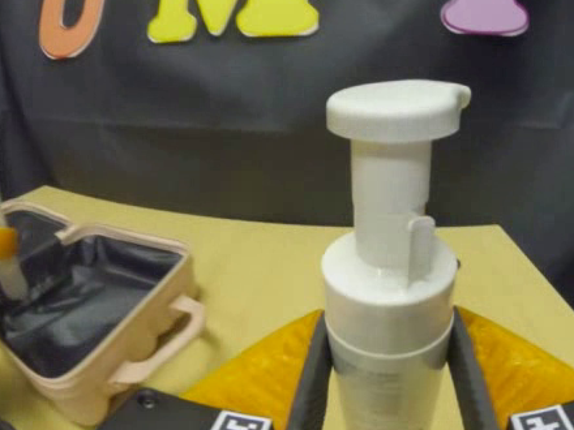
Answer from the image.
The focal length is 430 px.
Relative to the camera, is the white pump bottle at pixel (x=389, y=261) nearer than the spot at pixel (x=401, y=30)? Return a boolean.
True
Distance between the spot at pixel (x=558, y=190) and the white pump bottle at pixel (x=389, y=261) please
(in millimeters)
Looks like 830 millimeters.
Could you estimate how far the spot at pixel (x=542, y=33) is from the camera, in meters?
Depth: 0.632 meters.
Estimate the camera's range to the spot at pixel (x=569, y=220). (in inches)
Roughly 30.1 inches from the viewpoint.
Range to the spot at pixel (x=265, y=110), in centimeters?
I'd say 79.7 centimeters.
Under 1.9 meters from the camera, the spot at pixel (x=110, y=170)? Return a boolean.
True
